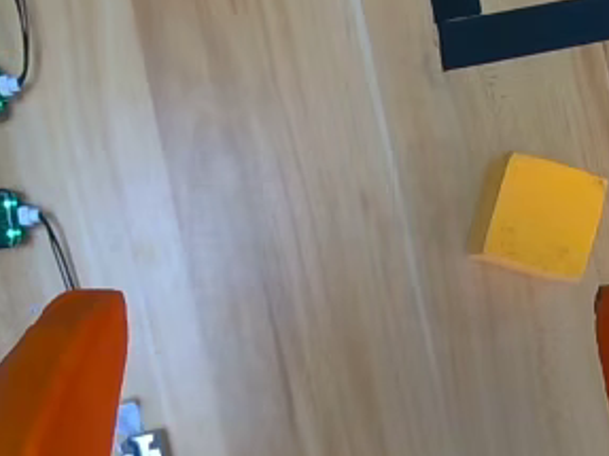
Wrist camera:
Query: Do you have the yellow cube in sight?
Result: yes
